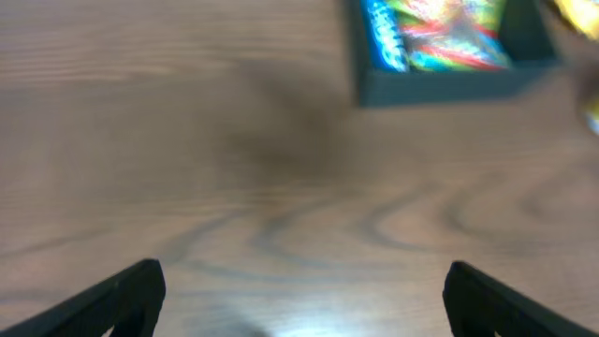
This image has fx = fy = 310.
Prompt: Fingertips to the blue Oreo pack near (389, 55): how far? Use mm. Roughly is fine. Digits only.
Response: 298

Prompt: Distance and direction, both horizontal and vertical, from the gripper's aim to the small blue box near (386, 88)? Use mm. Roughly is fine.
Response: right: 90, then up: 7

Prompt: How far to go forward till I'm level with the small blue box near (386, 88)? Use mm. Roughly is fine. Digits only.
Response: 260

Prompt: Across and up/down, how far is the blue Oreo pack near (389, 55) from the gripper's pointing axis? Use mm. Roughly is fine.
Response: right: 95, then up: 38

